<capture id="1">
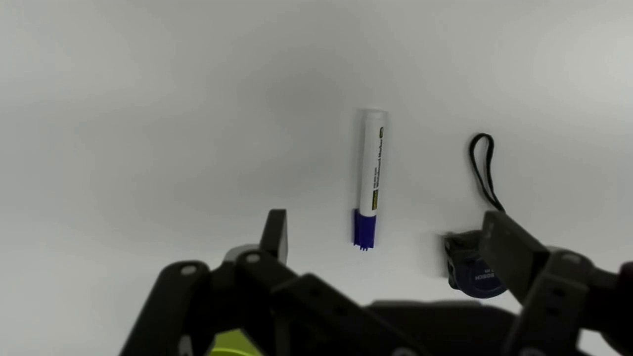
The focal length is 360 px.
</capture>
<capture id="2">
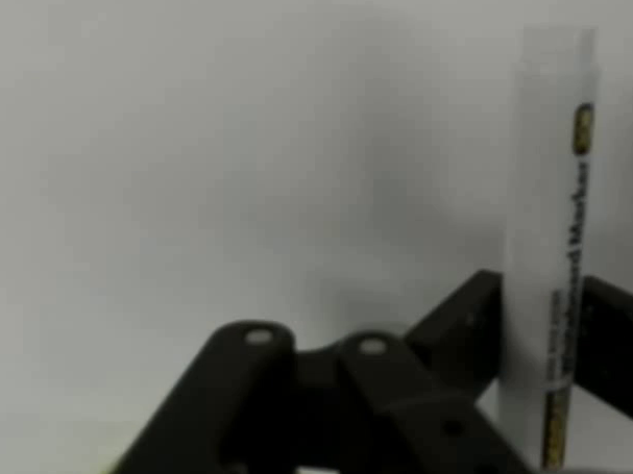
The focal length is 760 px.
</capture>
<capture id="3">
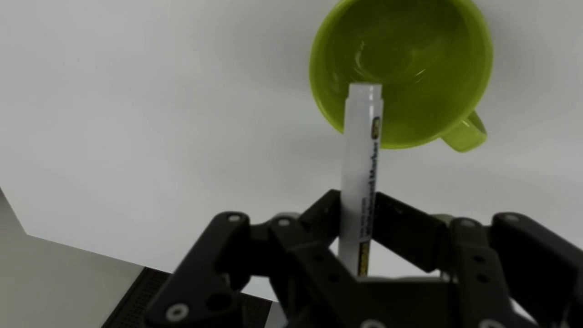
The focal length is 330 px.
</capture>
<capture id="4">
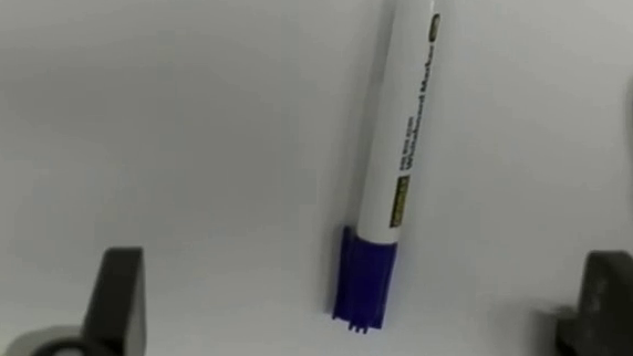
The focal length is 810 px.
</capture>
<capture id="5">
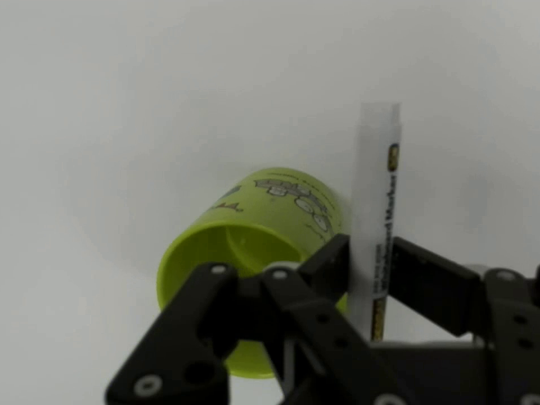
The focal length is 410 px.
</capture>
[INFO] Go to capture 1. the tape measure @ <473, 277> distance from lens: 33.8 centimeters
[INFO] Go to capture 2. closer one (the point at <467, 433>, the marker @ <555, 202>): the point at <467, 433>
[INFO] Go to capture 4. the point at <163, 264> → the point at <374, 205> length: 8.1 centimeters
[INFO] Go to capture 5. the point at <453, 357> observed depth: 9.0 centimeters
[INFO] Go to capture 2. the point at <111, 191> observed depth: 20.5 centimeters
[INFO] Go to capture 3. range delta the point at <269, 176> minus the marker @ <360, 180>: 20.4 centimeters
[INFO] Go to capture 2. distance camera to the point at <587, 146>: 12.9 centimeters
